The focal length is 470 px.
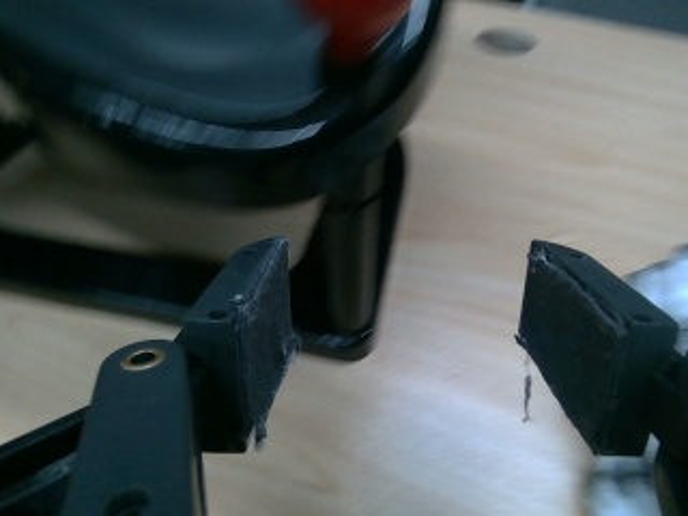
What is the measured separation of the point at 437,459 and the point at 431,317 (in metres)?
0.059

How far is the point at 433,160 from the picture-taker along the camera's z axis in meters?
0.274

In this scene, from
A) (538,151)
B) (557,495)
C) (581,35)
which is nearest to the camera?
(557,495)

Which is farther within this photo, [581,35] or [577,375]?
[581,35]

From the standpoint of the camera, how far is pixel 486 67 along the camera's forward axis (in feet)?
1.170

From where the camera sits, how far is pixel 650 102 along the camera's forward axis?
0.324 meters

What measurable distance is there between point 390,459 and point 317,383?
3.9 cm

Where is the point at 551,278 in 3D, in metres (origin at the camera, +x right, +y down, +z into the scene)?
(0.041, 0.004, 0.090)

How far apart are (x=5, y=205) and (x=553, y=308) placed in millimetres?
271

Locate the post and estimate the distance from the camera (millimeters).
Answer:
(349,267), 156 millimeters

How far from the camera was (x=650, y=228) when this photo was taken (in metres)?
0.235

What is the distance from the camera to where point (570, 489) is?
15.1 cm

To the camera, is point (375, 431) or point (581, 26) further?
point (581, 26)

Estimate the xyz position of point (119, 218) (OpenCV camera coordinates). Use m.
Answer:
(-0.113, -0.020, 0.242)

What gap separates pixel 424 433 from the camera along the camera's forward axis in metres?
0.164

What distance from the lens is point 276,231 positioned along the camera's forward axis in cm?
23.4

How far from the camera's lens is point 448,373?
0.591ft

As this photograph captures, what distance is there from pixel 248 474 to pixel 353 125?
11.9 cm
